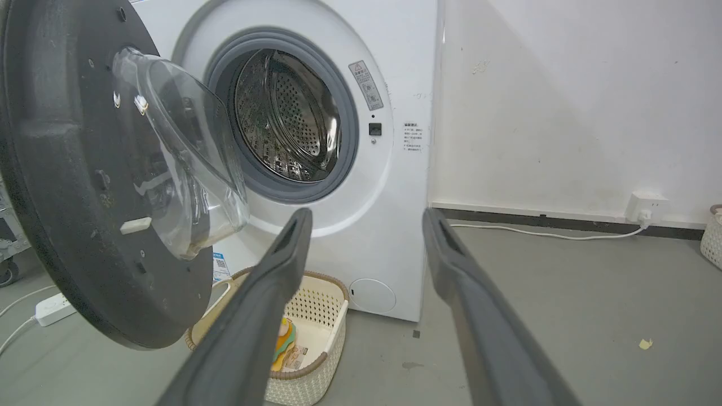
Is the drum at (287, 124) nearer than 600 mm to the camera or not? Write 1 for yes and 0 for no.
0
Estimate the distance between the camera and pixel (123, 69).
287 mm.
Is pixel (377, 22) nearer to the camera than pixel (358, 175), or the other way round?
Pixel (377, 22).
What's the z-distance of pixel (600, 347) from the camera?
592 mm.
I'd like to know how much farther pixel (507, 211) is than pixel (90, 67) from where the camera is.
778 mm.
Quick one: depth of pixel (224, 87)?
570 mm.
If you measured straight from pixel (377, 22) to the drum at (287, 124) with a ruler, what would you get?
588 mm.
